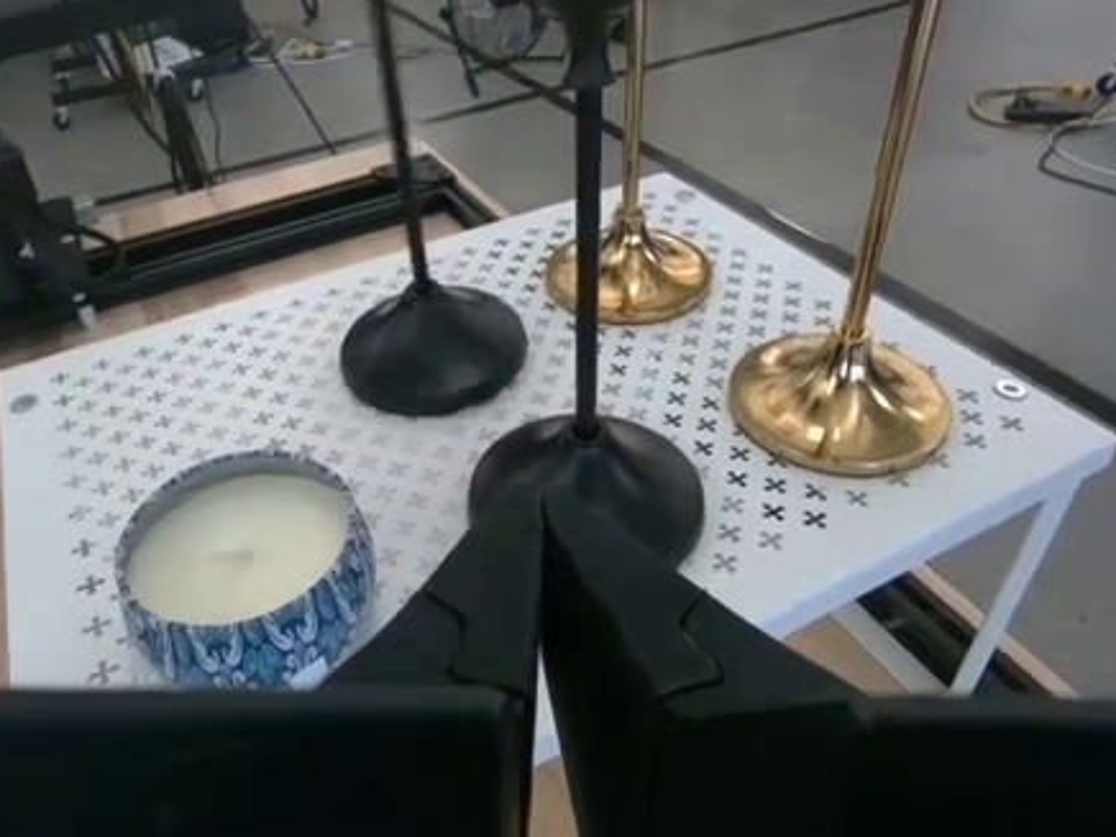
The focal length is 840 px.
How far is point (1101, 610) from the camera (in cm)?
130.6
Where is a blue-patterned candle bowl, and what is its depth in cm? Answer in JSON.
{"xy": [239, 656], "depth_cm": 18.2}
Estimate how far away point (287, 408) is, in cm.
29.5
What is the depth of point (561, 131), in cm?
285.6
